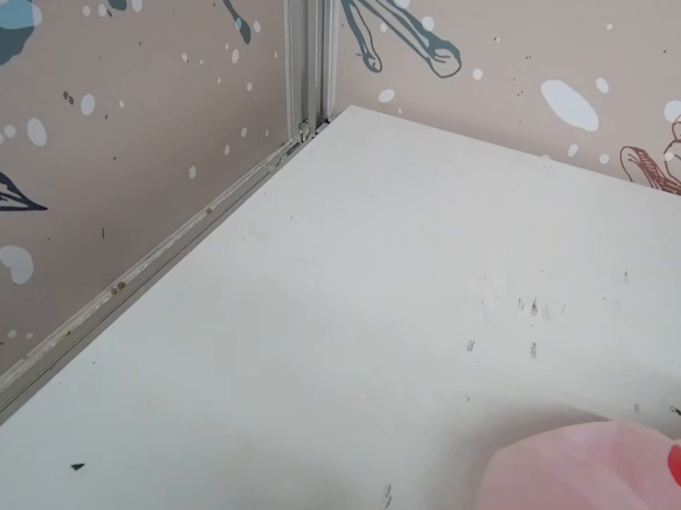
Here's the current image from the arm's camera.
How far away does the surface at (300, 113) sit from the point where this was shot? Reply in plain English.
It's 0.557 m away.
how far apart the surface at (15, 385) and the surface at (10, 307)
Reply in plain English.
Close to 0.048 m.
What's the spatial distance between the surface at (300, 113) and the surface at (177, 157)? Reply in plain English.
Straight line: 0.186 m.
